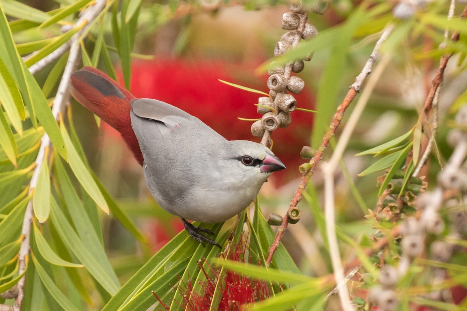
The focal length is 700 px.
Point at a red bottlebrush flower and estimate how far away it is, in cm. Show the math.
Pixel: (222, 100)
Endpoints: (134, 62), (309, 138)
Apparent size = √((309 - 134)² + (138 - 62)²) = 191 px
Real size ≈ 11.2 cm
Distance from the camera = focal length · real size / apparent size = 700 · 11.2 / 191 = 41.0 cm
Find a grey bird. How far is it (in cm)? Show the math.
Pixel: (186, 156)
Endpoints: (74, 74), (250, 203)
Apparent size = √((250 - 74)² + (203 - 74)²) = 218 px
Real size ≈ 8.7 cm
Distance from the camera = focal length · real size / apparent size = 700 · 8.7 / 218 = 27.9 cm
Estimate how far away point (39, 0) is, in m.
0.561
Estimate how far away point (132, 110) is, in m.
0.296
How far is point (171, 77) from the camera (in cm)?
41.2
